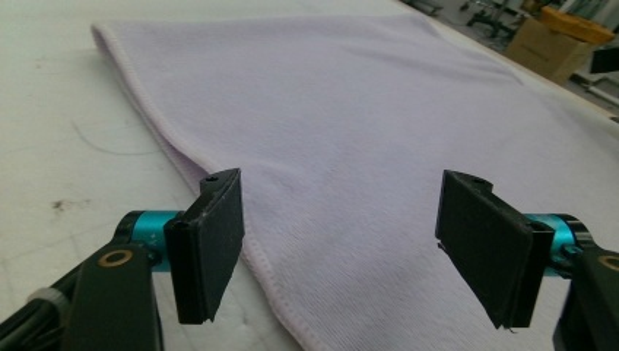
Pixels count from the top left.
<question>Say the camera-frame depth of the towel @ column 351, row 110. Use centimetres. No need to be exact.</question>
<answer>Depth: 23 cm.</answer>
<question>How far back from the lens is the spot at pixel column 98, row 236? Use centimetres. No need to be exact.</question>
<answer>Roughly 12 cm from the viewpoint.</answer>
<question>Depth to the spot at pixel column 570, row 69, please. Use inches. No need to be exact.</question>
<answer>Looks like 90 in.</answer>
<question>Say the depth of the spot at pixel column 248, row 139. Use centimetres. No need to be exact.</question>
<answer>The camera is 18 cm from the spot at pixel column 248, row 139.</answer>
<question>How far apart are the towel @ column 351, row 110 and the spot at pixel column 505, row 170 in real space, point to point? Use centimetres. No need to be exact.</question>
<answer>They're about 12 cm apart.</answer>
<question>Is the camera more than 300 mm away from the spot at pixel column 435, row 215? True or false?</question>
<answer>False</answer>
